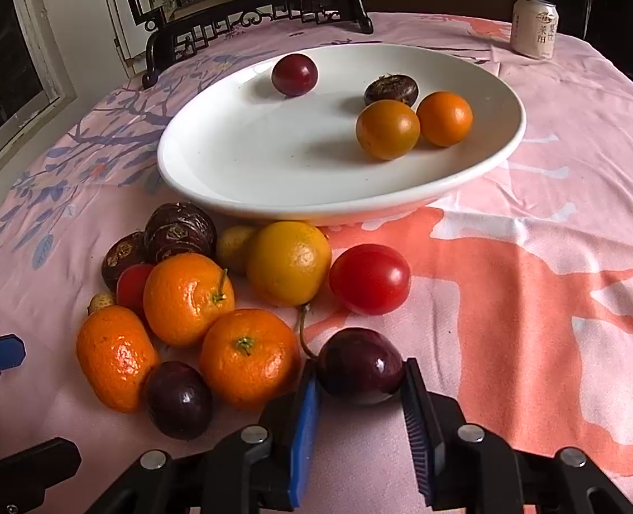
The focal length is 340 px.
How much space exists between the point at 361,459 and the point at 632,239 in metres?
0.19

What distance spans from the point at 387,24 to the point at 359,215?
52.8 cm

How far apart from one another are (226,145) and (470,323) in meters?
0.21

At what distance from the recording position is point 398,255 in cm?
13.4

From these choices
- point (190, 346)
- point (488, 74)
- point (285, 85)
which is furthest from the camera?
point (285, 85)

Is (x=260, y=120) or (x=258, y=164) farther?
(x=260, y=120)

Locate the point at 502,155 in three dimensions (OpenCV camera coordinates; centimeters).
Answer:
(8.9, -5.1, 14.5)

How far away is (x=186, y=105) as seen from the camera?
25.4cm

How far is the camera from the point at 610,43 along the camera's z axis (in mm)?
1356

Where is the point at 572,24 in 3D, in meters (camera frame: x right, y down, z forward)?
(1.959, -1.983, 1.713)

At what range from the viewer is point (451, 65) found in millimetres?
251

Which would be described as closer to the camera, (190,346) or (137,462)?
(137,462)

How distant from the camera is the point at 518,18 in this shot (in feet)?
1.06

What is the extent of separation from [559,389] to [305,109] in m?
0.26

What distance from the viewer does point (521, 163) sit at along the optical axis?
191 mm

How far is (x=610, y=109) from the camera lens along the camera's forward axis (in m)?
0.23

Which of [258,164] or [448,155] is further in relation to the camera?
[258,164]

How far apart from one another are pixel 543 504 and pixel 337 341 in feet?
0.26

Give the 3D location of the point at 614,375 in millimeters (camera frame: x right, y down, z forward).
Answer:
(123, 48, 96)

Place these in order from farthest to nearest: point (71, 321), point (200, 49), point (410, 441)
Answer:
point (200, 49), point (71, 321), point (410, 441)

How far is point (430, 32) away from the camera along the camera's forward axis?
1.404 feet

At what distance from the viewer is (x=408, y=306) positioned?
0.468 feet

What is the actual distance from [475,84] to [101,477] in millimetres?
347
